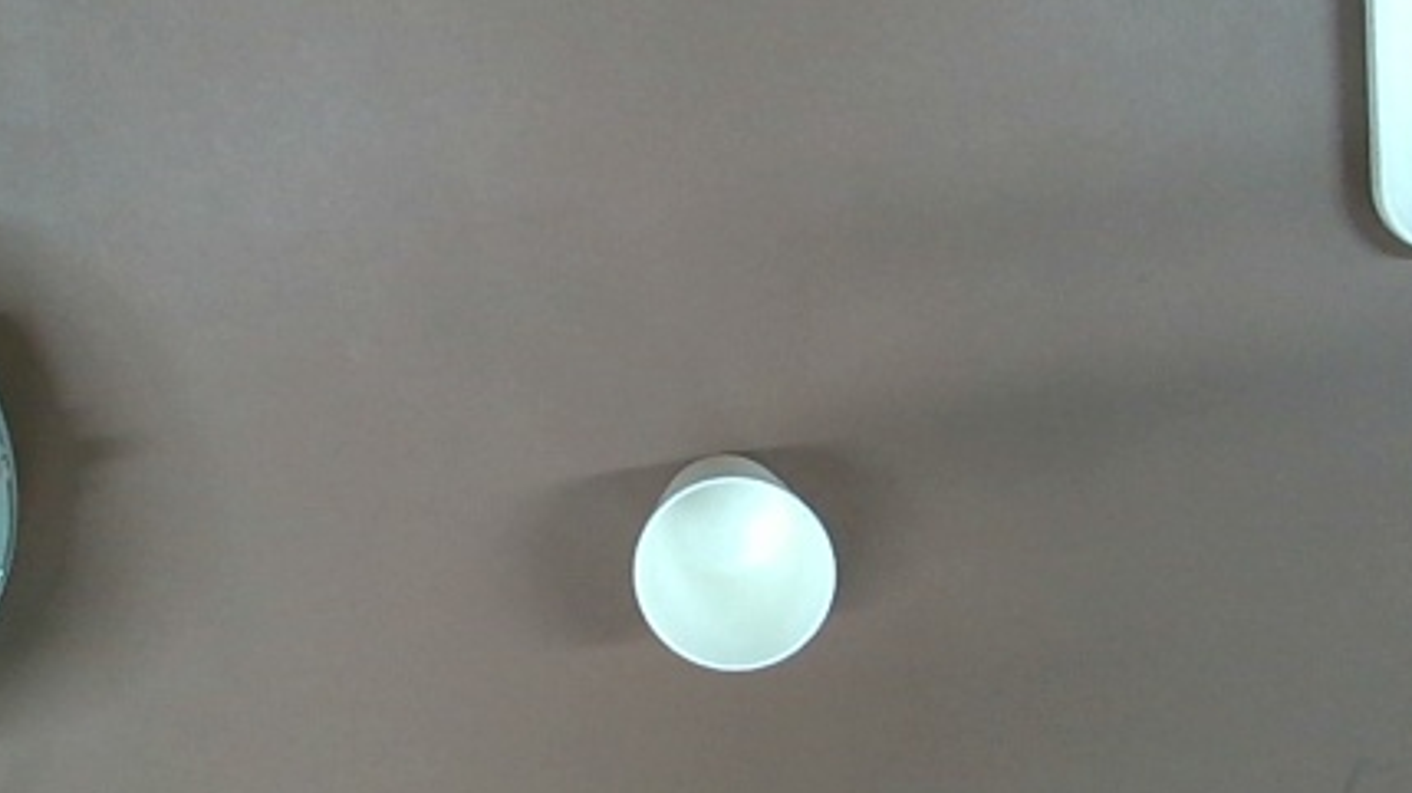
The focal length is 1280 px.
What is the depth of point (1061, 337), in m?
0.551
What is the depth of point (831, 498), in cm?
56.7
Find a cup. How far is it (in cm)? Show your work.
Location: (738, 561)
Edges: (662, 502), (804, 644)
Span in pixels = sqrt((804 - 662)^2 + (644 - 502)^2) = 201 px
Real span ≈ 7.6 cm
Distance from the camera = focal length * real span / span in pixels = 1280 * 7.6 / 201 = 48.4 cm
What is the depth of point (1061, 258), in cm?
54.5
